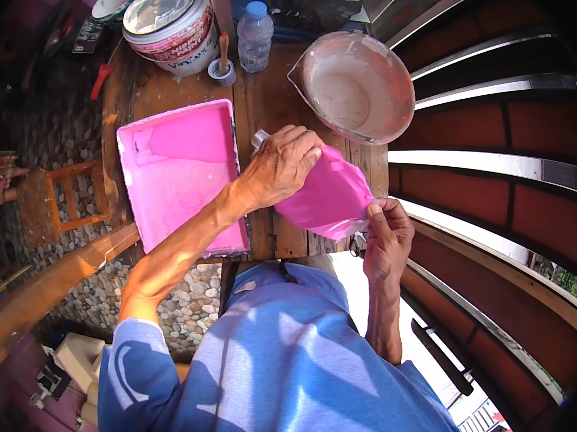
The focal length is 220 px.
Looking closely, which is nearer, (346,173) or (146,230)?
(346,173)

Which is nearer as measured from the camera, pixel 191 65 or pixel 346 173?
pixel 346 173

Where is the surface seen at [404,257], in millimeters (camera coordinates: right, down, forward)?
(147, 51, 250)

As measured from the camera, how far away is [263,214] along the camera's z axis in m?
0.54

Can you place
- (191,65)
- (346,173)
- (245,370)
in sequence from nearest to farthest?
(245,370) → (346,173) → (191,65)

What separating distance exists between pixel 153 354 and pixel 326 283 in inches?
16.12

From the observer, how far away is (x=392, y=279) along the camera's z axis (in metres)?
0.25

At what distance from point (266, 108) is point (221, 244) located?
35.0cm

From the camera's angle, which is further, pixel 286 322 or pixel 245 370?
pixel 286 322

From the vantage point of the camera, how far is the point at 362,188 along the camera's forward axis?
0.870 ft

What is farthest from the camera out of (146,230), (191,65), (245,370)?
(146,230)

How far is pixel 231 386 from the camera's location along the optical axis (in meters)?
0.16

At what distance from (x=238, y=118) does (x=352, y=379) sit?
21.50 inches

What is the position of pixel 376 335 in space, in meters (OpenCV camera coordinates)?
(0.144, 0.189, 0.298)

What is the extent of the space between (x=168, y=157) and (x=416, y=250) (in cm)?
53.9

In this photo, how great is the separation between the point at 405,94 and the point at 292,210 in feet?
1.16

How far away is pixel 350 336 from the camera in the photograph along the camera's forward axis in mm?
276

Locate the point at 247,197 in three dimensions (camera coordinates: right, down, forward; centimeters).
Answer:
(-4.8, -2.1, 25.5)

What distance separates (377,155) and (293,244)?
32.5cm

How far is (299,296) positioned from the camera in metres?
0.35

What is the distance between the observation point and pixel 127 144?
410mm

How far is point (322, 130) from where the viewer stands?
1.662ft

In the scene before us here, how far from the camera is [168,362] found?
17.2cm
